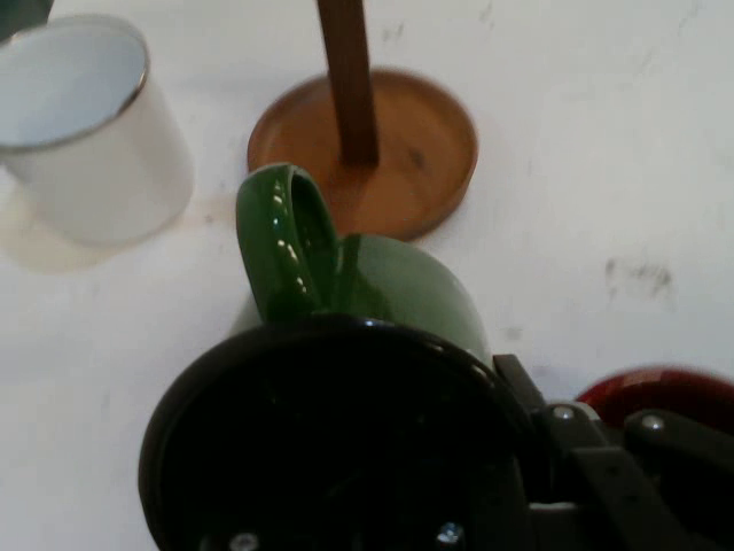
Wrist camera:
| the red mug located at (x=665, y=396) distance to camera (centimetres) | 25.4 |
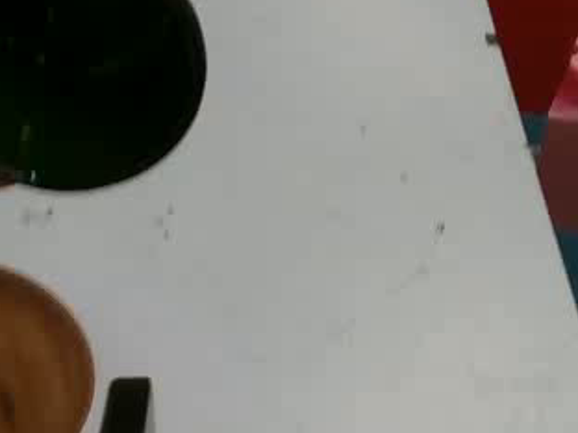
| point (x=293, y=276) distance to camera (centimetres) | 61.5 |
